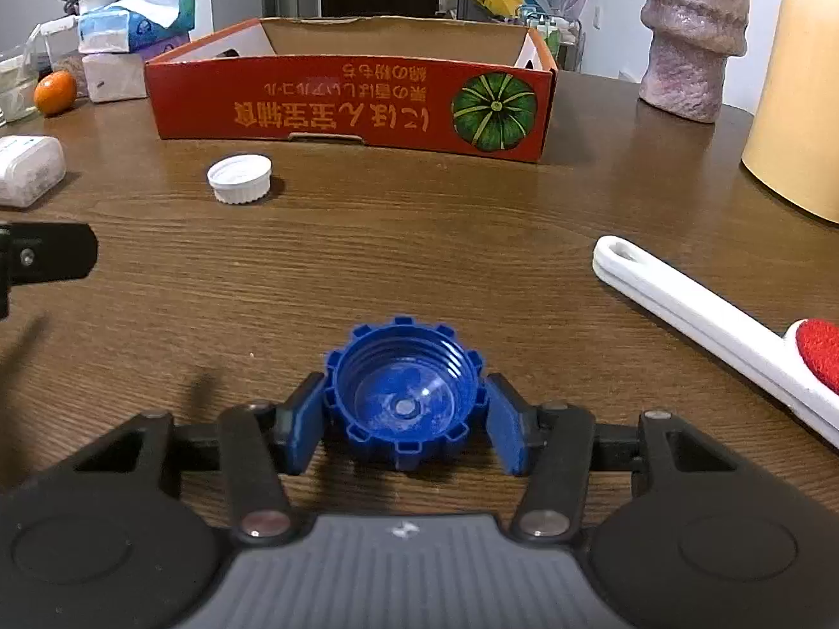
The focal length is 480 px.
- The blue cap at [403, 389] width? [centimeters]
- 4.5cm
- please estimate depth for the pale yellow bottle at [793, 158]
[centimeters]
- 29.9cm
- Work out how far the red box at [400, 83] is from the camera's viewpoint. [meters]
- 0.307m
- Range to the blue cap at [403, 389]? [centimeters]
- 14.7cm
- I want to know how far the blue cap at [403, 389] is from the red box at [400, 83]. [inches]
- 9.1in
